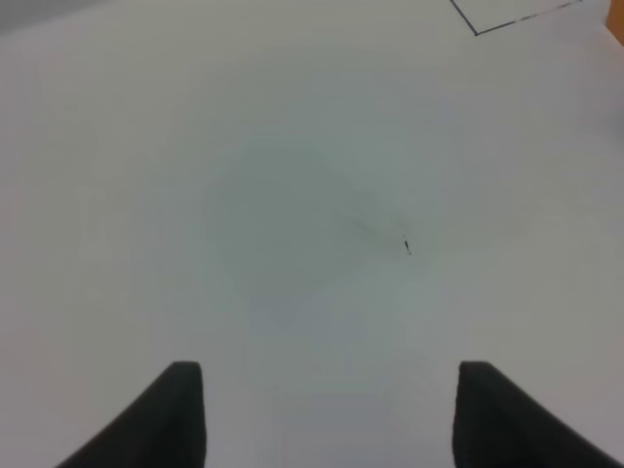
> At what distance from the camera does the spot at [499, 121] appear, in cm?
approx. 44.3 centimetres
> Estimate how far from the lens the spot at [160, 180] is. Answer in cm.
approx. 45.7 centimetres
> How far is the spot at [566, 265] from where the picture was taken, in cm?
approx. 37.4 centimetres
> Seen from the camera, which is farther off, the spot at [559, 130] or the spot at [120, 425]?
the spot at [559, 130]
